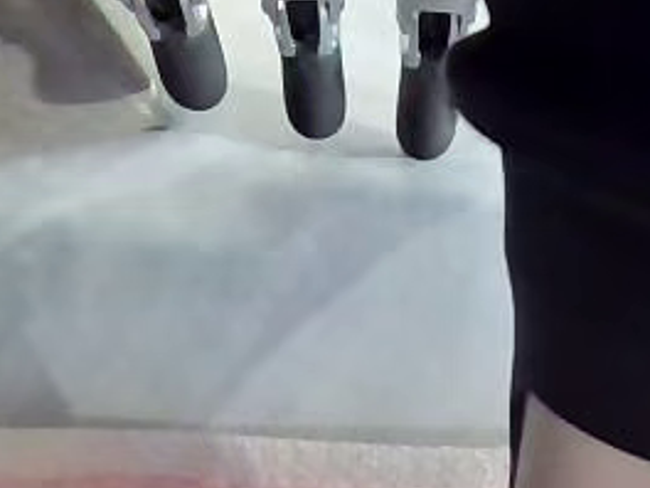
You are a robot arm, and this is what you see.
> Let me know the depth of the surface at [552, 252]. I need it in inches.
Approx. 2.4 inches.
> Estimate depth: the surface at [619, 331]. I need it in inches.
Approx. 2.3 inches.
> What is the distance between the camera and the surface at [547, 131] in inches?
Approx. 2.2 inches.
